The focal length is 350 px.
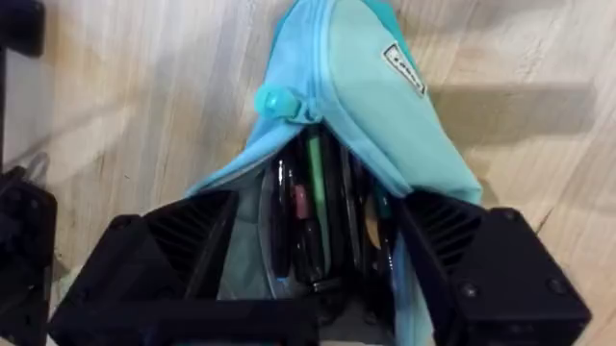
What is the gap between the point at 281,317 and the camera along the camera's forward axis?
9.4 cm

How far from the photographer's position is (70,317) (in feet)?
0.328

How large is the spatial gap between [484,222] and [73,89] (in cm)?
33.1

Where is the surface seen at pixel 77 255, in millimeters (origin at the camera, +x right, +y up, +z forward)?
(-234, -87, 351)

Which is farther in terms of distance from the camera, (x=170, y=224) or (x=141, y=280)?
(x=170, y=224)

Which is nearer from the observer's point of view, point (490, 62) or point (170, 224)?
point (170, 224)

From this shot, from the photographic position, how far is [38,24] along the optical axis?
0.957ft

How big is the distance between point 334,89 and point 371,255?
100 millimetres

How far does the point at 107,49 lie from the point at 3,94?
5.14 inches

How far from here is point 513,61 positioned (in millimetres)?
210

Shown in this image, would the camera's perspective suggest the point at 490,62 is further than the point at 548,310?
Yes

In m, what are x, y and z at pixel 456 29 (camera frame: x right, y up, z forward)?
(0.088, 0.085, 0.214)

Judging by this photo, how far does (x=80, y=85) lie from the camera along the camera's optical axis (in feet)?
0.984

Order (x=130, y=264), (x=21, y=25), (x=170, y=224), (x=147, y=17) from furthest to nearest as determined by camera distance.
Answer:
(x=21, y=25) > (x=147, y=17) > (x=170, y=224) > (x=130, y=264)

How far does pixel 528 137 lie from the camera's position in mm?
217

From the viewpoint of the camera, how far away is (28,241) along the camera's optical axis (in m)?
0.346

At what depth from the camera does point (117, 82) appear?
289 mm

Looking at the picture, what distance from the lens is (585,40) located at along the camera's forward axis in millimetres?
198

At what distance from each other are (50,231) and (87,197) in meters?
0.060

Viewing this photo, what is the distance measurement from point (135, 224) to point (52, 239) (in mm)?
286

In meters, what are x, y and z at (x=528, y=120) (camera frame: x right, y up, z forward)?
(0.133, 0.029, 0.215)

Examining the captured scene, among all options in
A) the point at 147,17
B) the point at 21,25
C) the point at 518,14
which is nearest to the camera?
the point at 518,14

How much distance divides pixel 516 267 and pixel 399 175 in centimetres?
6.8
